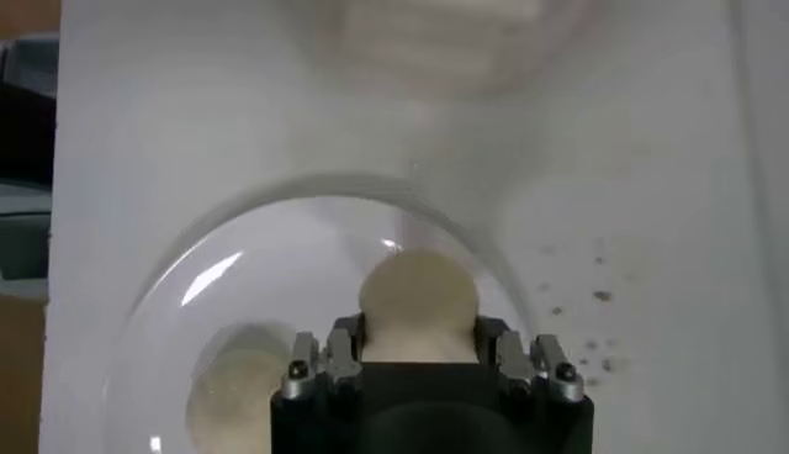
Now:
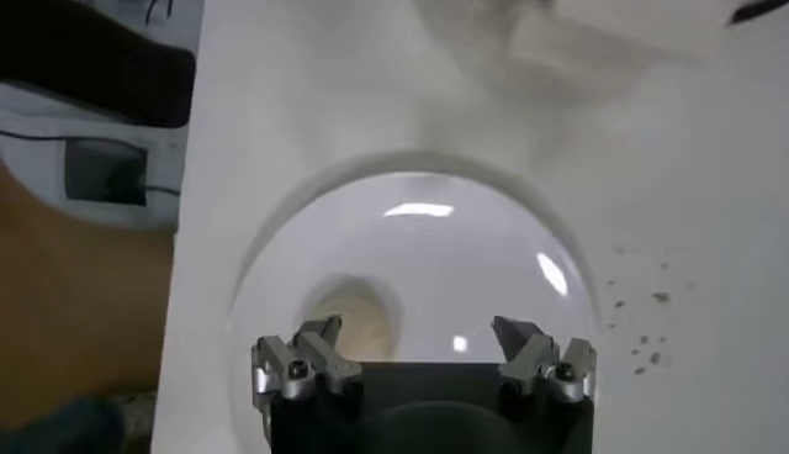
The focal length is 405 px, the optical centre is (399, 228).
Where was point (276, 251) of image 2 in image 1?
[159, 307]
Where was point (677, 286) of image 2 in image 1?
[616, 282]
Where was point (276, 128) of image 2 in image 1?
[154, 175]
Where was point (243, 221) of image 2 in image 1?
[126, 279]
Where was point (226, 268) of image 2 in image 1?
[112, 334]
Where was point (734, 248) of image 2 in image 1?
[670, 230]
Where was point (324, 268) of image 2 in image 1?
[219, 318]
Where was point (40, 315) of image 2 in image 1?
out of view
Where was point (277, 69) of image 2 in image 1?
[149, 113]
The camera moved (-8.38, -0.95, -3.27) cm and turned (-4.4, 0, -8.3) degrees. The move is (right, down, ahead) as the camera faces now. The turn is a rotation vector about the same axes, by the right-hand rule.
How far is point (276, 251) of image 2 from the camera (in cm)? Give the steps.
In image 1: (159, 307)
Lens distortion: small
With the camera's turn undone = (159, 307) rotated by (4.4, 0, 8.3) degrees = (154, 240)
Shift in x = 154 - 276 = -122 px
Pixels from centre = 154 - 399 = -245 px
Depth = (focal length × move right - pixels from centre × move ahead) / shift = (405 × (-8.38) - (-245) × (-3.27)) / (-122) = (-3393.9 - 801.15) / (-122) = -4195.05 / (-122) = 34.4 cm
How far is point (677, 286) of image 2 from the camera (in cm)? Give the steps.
In image 1: (616, 282)
Lens distortion: small
With the camera's turn undone = (616, 282) rotated by (4.4, 0, 8.3) degrees = (606, 281)
Shift in x = 606 - 677 = -71 px
Pixels from centre = 606 - 399 = 207 px
Depth = (focal length × move right - pixels from centre × move ahead) / shift = (405 × (-8.38) - 207 × (-3.27)) / (-71) = (-3393.9 - (-676.89)) / (-71) = -2717.01 / (-71) = 38.3 cm
